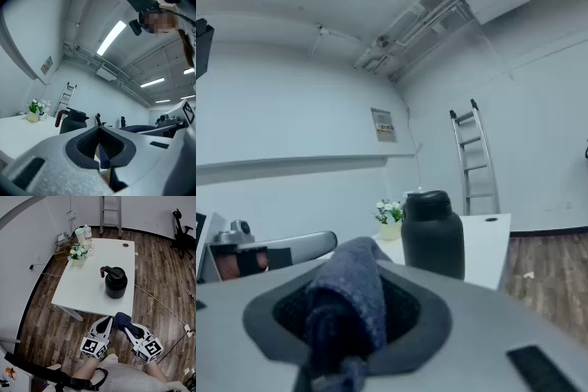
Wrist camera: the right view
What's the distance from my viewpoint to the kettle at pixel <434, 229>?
0.302 m.
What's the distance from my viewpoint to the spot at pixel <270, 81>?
1.094 m.
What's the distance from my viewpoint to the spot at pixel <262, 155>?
1.070 m.
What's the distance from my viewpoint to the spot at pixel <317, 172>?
1.585 m.
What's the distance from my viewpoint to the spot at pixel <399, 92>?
2.742 m.
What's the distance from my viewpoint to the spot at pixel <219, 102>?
0.722 m.
